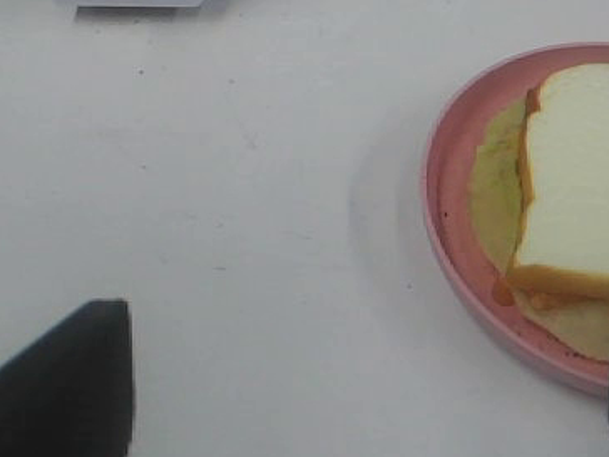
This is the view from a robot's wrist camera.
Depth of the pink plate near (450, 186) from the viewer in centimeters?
Roughly 42.4 cm from the viewpoint.
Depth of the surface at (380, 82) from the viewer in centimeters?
Roughly 49.0 cm from the viewpoint.
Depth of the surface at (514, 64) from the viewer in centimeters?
Roughly 44.4 cm from the viewpoint.
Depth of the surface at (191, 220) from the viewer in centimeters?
Roughly 44.0 cm from the viewpoint.
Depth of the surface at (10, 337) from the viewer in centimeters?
Roughly 40.9 cm from the viewpoint.
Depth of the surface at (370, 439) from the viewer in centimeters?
Roughly 36.4 cm from the viewpoint.
